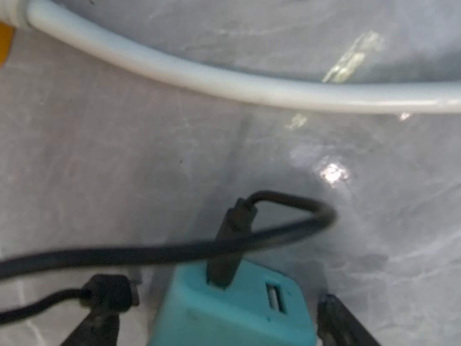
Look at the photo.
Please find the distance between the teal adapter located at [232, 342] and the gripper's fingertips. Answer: around 2.6 centimetres
